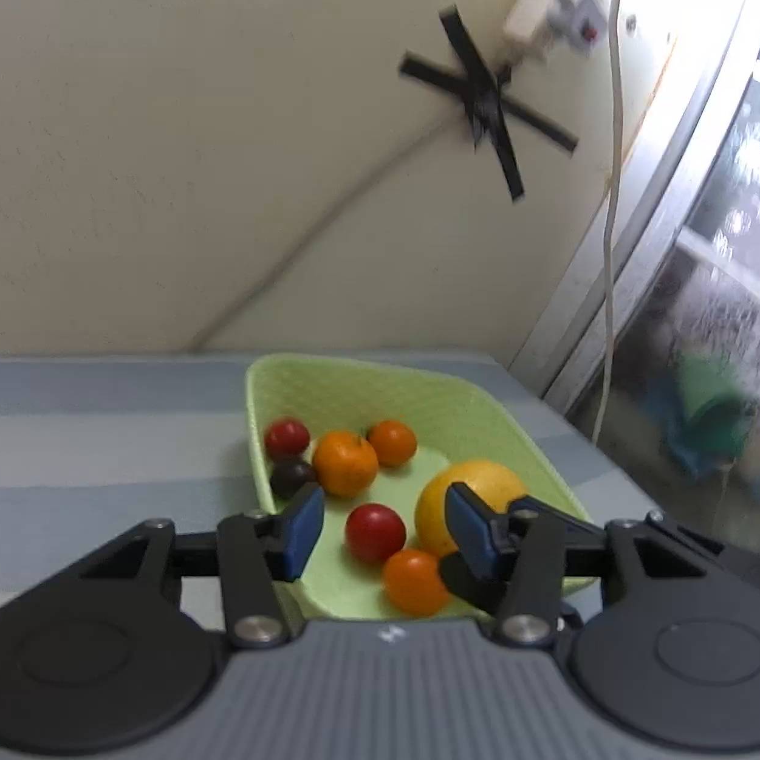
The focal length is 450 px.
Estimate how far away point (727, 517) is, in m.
0.428
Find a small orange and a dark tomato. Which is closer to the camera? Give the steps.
Small orange: pixel (344, 459), depth ≈ 23.5 cm
Dark tomato: pixel (375, 531), depth ≈ 20.5 cm
Compare the depths: 20.5 < 23.5
Closer: dark tomato
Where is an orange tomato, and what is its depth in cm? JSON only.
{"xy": [415, 588], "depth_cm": 17.8}
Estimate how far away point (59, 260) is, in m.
0.220
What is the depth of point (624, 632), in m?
0.053
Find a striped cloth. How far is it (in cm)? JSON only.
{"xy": [23, 462], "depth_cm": 17.8}
